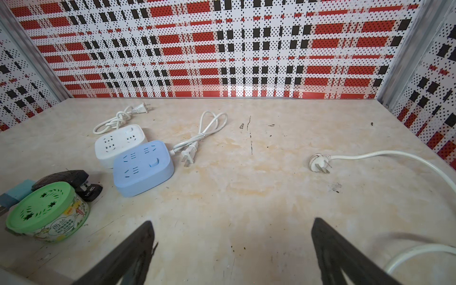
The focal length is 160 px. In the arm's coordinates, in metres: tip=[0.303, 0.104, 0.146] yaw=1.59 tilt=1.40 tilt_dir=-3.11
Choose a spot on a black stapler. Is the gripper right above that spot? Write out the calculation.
Black stapler: pixel (73, 180)
Going straight down, the gripper lands: below the image
Error right in the image ≈ -0.259 m
Error up in the image ≈ 0.126 m
Image right, in the arm's axes = (cos(yaw), sin(yaw)) = (cos(1.59), sin(1.59)) = (-0.019, 1.000)
Image up, in the arm's axes = (-sin(yaw), cos(yaw)) = (-1.000, -0.019)
Move = error right * image right + error up * image up = -0.259 * (-0.019, 1.000) + 0.126 * (-1.000, -0.019) = (-0.121, -0.261) m
Target = tip + move = (0.303, 0.104) + (-0.121, -0.261) = (0.182, -0.157) m
Length of the move = sqrt((-0.121)^2 + (-0.261)^2) = 0.288 m
Lined up (within 0.02 m)? 0.288 >= 0.02, so no
